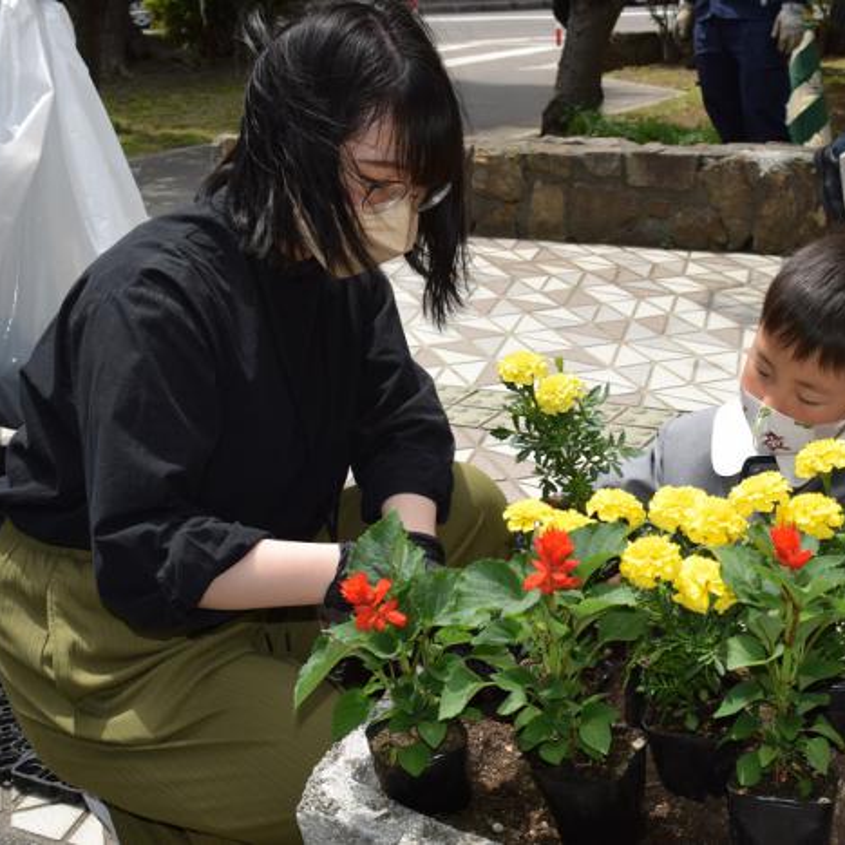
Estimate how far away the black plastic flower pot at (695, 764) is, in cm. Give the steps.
Edges: (650, 750), (734, 750)
Real span ≈ 9.8 cm
Apparent span = 734 − 650 = 84 px
Focal length ≈ 1390 px
Distance from the camera = focal length × real span ÷ apparent span = 1390 × 9.8 ÷ 84 = 162.2 cm
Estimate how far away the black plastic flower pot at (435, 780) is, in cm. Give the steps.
Edges: (373, 769), (470, 769)
Real span ≈ 11.1 cm
Apparent span = 470 − 373 = 97 px
Distance from the camera = focal length × real span ÷ apparent span = 1390 × 11.1 ÷ 97 = 159.1 cm
